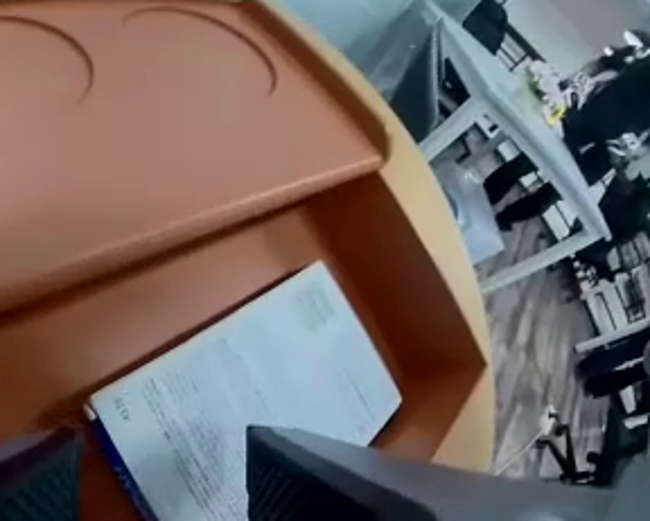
Straight-line distance, the surface at (89,199) to the surface at (416,384)? Reply in plain English.
Answer: roughly 192 mm
Kindly provide the distance between the surface at (25,422) and the surface at (197,55). Reply in plain English.
Answer: My estimate is 179 mm.
Quick one: depth of the surface at (136,219)? Reply in plain English.
Answer: That's 88 mm.
Measure the surface at (136,219) to the surface at (82,373), straight line. Reply in plain English.
Answer: Estimated: 65 mm.
Let me know the depth of the surface at (479,253). Reply in plain English.
Answer: Maybe 1925 mm.
Which of the two, the surface at (89,199) or the surface at (416,384), is further from the camera? Reply in plain English.
Answer: I'd go with the surface at (416,384).
